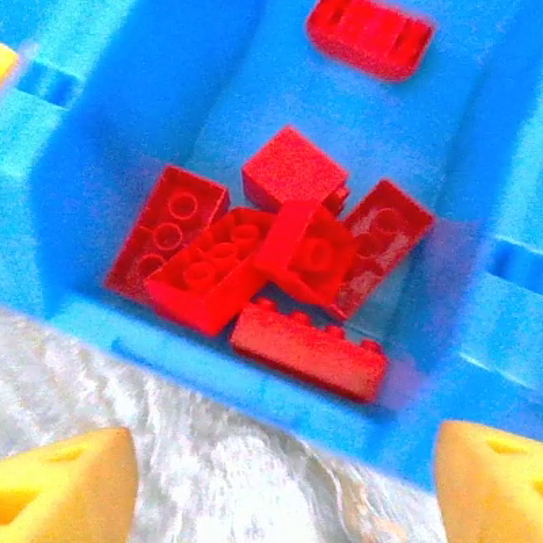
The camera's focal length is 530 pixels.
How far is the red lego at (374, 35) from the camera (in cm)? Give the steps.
Real size ≈ 6.3 cm
Edge pixels: (314, 10), (422, 56)
Apparent size = √((422 − 314)² + (56 − 10)²) = 117 px
Depth = focal length × real size / apparent size = 530 × 6.3 / 117 = 28.5 cm
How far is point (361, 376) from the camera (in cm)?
21.3
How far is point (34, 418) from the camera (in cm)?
24.0
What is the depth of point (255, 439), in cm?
23.9
